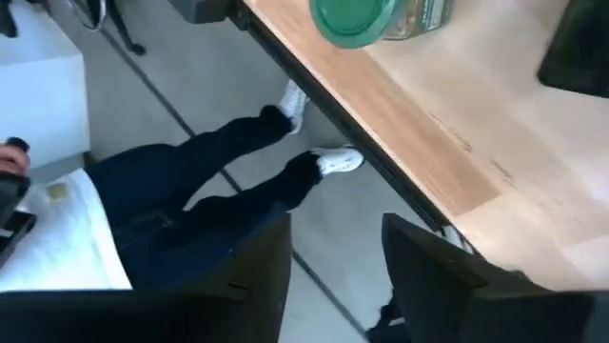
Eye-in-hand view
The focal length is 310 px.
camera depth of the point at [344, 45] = 5.7 in
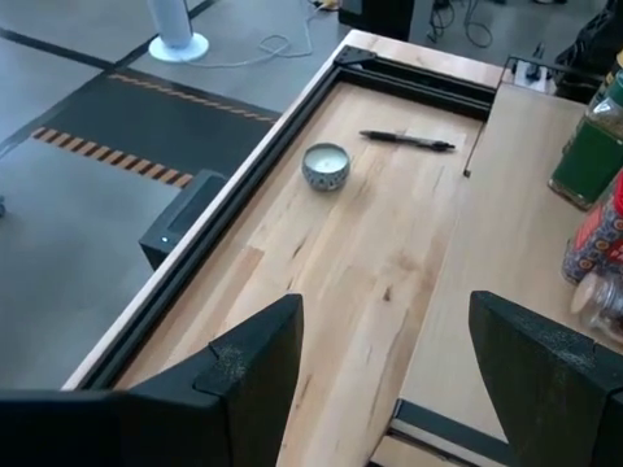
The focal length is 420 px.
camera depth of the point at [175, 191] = 65.1 in
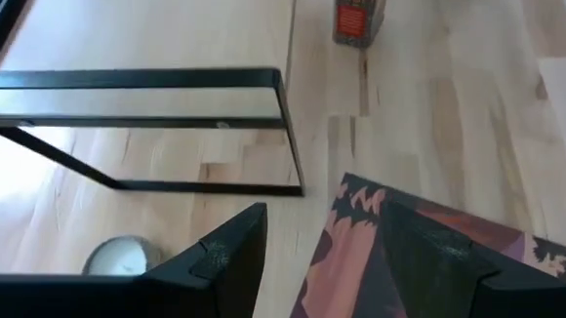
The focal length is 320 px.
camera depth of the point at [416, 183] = 11.6 in
